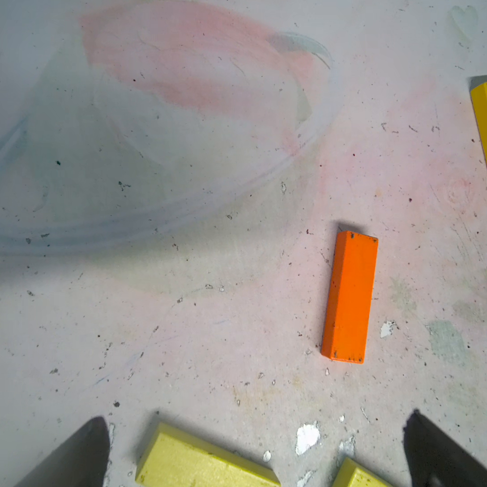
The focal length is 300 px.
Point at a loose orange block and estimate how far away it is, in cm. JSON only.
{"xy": [349, 296], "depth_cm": 22.0}
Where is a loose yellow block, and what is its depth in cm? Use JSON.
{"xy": [208, 469], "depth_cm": 18.9}
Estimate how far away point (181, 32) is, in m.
0.209
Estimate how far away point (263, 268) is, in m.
0.217
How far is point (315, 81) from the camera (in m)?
0.236
